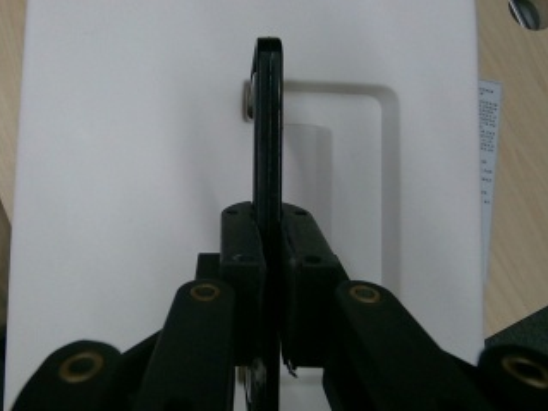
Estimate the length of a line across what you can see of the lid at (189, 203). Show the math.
Physical size ≈ 17.9 cm
Endpoints: (14, 203), (478, 203)
Apparent size = 478 − 14 = 464 px
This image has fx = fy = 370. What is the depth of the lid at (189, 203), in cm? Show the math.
Distance from the camera = focal length × physical size / apparent size = 370 × 17.9 / 464 = 14.3 cm
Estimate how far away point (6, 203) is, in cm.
29.7
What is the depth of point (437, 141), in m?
0.142
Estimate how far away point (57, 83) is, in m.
0.146
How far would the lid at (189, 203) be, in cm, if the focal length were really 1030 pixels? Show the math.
Distance from the camera = focal length × physical size / apparent size = 1030 × 17.9 / 464 = 39.7 cm
